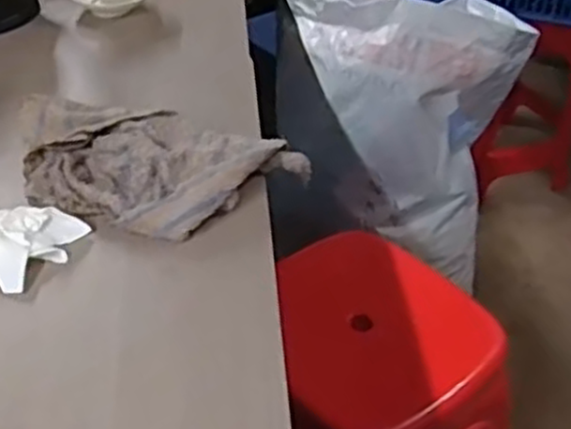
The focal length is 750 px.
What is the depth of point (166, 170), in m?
0.606
